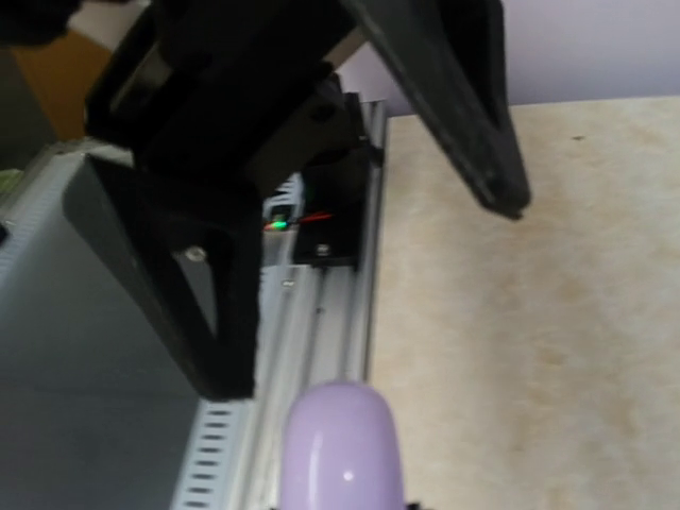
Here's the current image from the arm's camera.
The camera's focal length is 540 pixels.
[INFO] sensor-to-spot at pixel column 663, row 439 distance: 32.0 cm
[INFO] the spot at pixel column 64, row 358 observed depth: 49.2 cm
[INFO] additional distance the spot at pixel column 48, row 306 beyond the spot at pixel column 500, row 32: 42.8 cm
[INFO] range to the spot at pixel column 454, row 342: 41.9 cm
